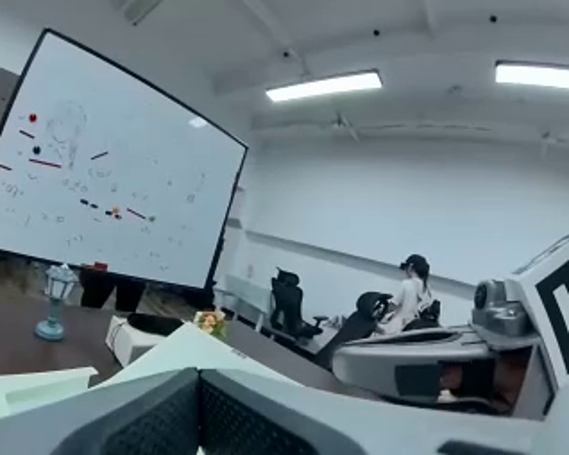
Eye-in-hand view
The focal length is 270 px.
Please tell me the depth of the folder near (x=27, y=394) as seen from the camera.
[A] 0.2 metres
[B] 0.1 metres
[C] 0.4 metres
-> A
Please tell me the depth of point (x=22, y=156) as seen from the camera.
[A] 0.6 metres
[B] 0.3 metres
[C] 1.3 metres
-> A
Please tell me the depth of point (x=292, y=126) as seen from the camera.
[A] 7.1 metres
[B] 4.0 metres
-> B
